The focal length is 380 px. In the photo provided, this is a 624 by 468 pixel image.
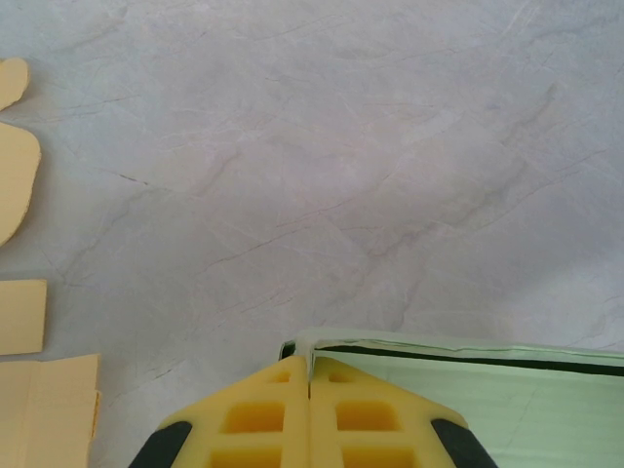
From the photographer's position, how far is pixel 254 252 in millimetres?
226

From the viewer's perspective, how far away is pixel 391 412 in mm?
69

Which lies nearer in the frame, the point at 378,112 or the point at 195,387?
the point at 195,387

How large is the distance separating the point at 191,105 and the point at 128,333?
0.15 meters

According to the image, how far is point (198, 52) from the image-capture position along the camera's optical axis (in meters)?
0.27

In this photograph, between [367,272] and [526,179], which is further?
[526,179]

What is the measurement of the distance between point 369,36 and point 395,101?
0.07 meters

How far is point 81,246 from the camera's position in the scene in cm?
20.9

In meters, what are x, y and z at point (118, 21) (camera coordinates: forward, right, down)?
(0.269, -0.133, -0.151)

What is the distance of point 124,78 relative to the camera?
253mm

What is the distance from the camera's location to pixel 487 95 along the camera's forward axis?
310 mm

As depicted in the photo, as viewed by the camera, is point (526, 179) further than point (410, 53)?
No

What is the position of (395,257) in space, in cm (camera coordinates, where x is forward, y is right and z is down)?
(24.1, 5.6, 1.4)

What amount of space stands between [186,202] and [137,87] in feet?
0.30

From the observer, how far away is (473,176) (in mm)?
276

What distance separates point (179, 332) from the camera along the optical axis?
7.96 inches

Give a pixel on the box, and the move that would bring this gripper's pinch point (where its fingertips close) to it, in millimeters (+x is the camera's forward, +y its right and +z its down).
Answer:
(488,389), offset (18, 52, 10)

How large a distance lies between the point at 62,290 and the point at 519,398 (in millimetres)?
210
